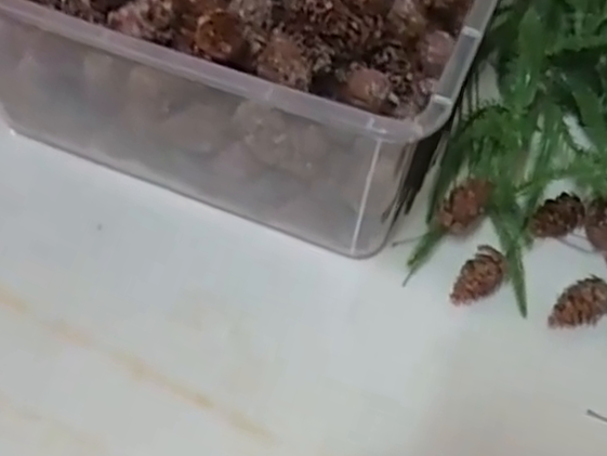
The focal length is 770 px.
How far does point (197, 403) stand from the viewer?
1.289ft

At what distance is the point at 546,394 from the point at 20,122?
33.7 cm

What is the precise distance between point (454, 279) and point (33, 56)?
0.26m

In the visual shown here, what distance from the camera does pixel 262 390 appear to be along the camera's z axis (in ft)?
1.31

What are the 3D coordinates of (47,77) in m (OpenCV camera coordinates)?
(-0.139, -0.082, 0.423)

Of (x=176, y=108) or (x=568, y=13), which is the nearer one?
(x=176, y=108)

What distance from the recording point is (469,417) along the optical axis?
1.280 feet

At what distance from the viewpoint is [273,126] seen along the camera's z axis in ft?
1.20

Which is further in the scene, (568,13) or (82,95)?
(568,13)

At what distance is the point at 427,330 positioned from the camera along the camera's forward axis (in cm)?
41.5

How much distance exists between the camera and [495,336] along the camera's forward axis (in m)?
0.41

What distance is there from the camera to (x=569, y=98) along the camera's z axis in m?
0.47

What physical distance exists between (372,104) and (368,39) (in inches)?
1.83

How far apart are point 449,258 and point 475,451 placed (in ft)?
0.35

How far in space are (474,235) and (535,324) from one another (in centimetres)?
6.2

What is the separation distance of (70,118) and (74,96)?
0.02 metres

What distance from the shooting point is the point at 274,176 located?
1.303 feet

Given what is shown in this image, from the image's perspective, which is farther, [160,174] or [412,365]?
[160,174]

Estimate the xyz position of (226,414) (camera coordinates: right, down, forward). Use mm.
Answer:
(-38, 93, 391)

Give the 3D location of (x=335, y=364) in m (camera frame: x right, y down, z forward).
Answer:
(0.018, 0.072, 0.409)

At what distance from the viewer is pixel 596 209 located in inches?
17.18
